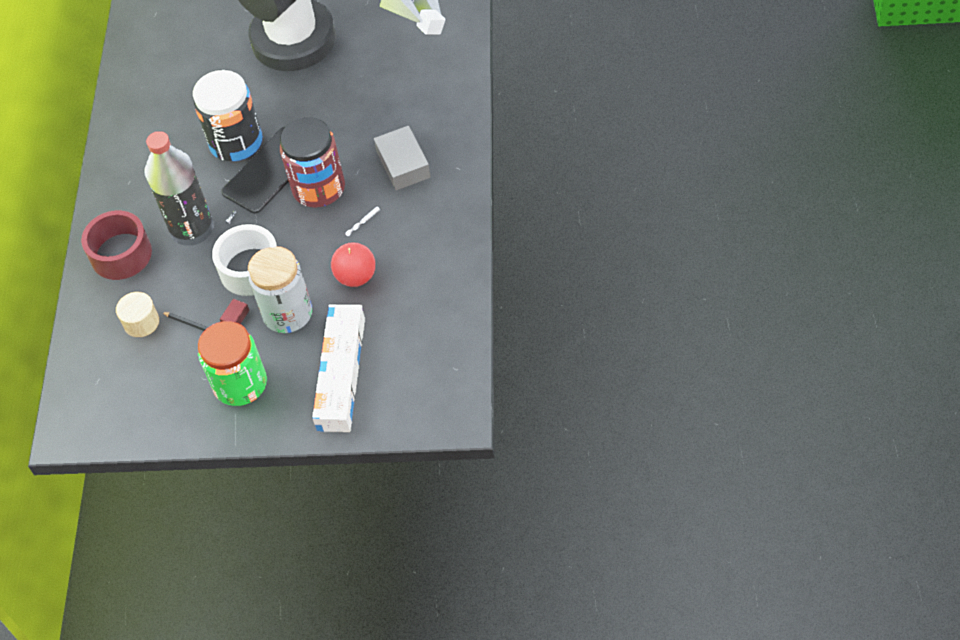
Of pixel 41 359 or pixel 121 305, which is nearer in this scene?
pixel 121 305

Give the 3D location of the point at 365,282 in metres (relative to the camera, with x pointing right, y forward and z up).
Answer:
(-0.163, 2.240, 0.054)

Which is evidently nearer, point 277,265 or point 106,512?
point 277,265

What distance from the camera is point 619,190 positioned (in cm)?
323.4

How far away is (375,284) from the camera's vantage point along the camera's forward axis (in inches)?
88.87

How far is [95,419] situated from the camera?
217.0 cm

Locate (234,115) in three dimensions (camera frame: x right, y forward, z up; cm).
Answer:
(-36.3, 231.8, 30.2)

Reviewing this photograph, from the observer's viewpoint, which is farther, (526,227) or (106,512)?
(526,227)

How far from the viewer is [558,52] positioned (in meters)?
3.455

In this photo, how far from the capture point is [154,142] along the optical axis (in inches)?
85.38

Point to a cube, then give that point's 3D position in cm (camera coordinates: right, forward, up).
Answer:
(431, 22), at (-6.8, 220.4, 41.8)

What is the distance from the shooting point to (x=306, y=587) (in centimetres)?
280.4

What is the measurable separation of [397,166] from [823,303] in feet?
3.546

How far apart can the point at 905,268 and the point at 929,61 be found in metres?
0.549

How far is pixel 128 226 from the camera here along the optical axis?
2325 millimetres

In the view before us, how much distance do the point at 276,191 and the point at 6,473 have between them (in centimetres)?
68.0

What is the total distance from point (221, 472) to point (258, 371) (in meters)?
0.860

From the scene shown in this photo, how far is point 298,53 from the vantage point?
8.101 ft
